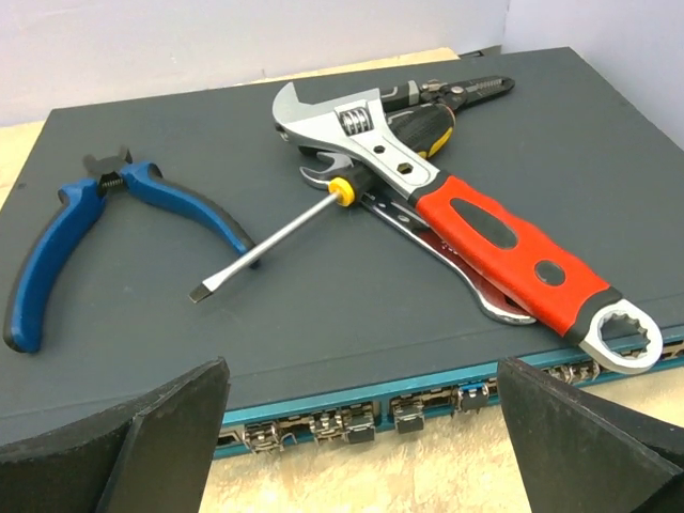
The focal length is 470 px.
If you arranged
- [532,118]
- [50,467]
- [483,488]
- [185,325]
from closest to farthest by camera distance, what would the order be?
[50,467] → [483,488] → [185,325] → [532,118]

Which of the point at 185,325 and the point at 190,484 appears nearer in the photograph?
the point at 190,484

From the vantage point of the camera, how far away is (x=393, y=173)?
10.02 inches

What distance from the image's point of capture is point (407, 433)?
8.95 inches

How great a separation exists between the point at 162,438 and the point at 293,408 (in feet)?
0.330

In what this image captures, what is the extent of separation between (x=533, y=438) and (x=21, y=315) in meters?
0.226

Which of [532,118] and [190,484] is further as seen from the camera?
[532,118]

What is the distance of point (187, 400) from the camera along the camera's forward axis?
0.115 m

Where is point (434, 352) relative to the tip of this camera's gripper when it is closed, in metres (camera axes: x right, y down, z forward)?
(0.036, 0.006, 0.063)

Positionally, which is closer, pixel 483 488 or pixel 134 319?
pixel 483 488

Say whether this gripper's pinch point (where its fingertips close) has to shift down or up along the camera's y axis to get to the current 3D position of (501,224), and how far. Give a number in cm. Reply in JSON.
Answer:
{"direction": "up", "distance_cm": 5.3}

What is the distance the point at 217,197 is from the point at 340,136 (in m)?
0.085

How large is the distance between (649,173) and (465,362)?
0.616ft

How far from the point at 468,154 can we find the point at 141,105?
25.7cm

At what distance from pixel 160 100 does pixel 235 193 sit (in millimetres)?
145

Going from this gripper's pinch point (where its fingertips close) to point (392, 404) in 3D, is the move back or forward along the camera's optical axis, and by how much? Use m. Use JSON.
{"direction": "forward", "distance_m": 0.066}

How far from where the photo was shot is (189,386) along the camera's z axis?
0.382ft

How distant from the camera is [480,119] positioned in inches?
12.99

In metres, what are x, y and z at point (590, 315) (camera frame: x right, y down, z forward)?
(0.109, 0.026, 0.196)

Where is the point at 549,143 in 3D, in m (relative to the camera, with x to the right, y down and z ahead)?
(0.142, -0.077, 0.308)

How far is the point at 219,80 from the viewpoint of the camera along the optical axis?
479 mm

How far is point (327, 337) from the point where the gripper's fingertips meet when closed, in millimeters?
74

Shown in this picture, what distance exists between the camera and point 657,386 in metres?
0.233

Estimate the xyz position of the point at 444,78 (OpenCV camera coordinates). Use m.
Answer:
(0.083, -0.145, 0.373)

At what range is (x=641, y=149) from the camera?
0.298 metres

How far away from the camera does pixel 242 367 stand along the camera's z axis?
21.1 centimetres

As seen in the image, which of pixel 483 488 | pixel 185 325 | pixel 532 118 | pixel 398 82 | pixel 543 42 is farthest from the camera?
pixel 543 42
